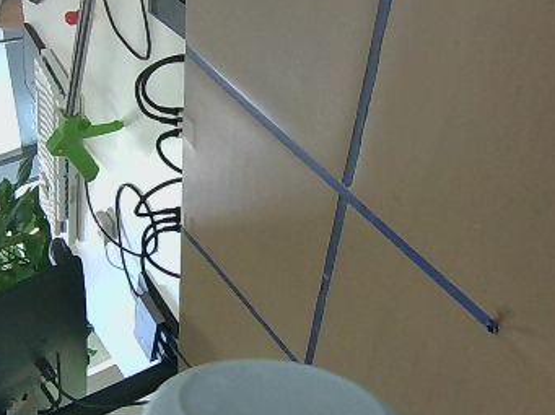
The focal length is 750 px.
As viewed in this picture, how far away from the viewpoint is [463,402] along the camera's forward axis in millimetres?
561

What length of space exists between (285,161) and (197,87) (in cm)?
14.0

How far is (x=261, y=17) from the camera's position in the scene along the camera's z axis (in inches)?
23.43

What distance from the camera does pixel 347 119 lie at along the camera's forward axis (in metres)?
0.55

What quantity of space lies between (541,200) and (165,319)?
0.86 metres

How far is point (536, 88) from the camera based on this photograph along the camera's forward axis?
0.41m

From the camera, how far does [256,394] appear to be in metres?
0.16

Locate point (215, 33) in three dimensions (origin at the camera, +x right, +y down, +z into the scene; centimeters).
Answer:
(-5.5, -15.4, 66.2)

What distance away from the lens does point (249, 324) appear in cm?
82.6

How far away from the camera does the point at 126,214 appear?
1231 millimetres

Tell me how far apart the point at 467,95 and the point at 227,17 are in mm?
262

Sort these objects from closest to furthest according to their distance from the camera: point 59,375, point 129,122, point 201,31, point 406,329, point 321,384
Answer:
point 321,384, point 406,329, point 201,31, point 129,122, point 59,375

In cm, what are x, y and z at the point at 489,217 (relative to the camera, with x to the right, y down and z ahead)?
(13.1, 0.6, 47.1)

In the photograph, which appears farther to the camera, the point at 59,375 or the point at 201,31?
the point at 59,375

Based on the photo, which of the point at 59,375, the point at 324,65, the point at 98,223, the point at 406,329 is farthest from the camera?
the point at 98,223

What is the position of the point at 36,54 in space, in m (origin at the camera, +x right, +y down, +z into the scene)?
(-0.417, -0.265, 1.288)

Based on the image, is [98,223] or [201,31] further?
[98,223]

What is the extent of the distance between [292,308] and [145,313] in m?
0.58

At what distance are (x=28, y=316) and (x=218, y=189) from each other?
0.45m

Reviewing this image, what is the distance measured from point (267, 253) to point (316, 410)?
1.873 feet

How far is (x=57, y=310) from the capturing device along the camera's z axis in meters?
1.08

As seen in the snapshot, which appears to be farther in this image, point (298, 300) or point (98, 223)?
point (98, 223)

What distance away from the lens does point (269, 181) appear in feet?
2.22
